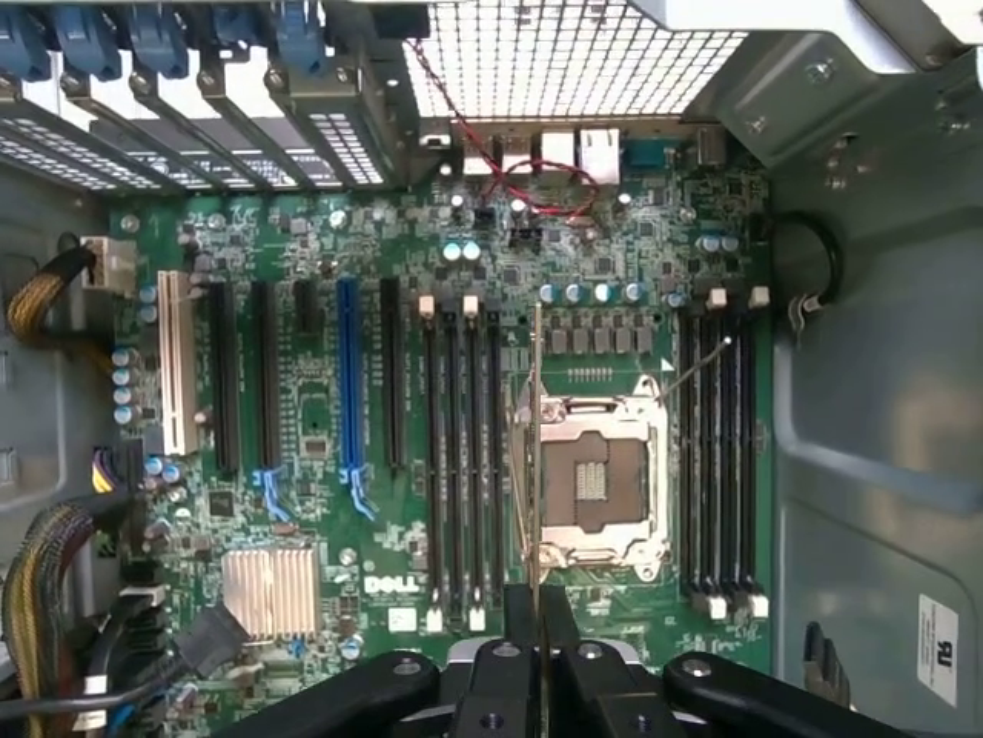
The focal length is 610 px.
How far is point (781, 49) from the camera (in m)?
0.194
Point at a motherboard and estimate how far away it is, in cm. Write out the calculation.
Location: (323, 360)
Edge pixels: (146, 469), (769, 419)
Size in the image = √((769 − 146)² + (469 − 419)²) = 625 px
Actual size ≈ 30.7 cm
Depth = focal length × actual size / size in the image = 610 × 30.7 / 625 = 30.0 cm
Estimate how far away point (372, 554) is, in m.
0.302
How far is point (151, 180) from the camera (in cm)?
27.3
